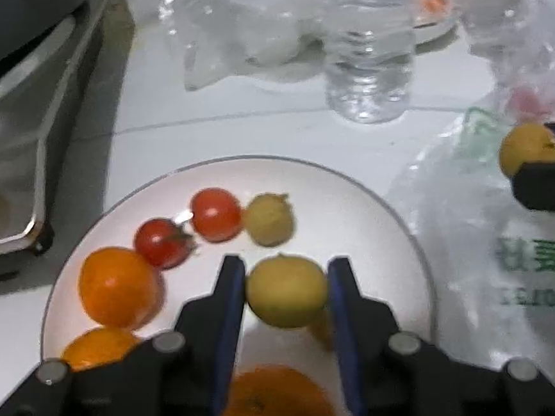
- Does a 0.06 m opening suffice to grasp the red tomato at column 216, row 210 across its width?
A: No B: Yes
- B: Yes
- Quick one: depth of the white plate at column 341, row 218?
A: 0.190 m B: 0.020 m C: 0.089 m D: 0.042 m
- A: 0.190 m
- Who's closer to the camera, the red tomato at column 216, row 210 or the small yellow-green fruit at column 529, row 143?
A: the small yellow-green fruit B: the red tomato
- A: the small yellow-green fruit
